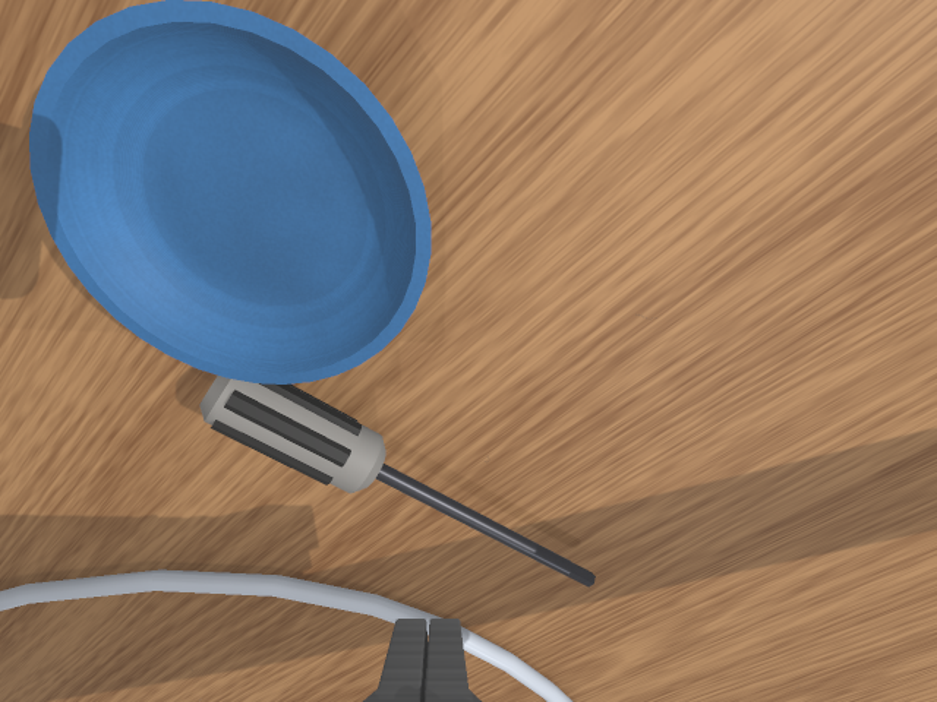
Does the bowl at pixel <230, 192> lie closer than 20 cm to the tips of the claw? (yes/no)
yes
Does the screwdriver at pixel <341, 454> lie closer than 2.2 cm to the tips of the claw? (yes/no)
no
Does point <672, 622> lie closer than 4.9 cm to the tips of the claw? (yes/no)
no
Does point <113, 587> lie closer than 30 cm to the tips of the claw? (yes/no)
yes
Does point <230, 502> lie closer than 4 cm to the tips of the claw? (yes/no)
no
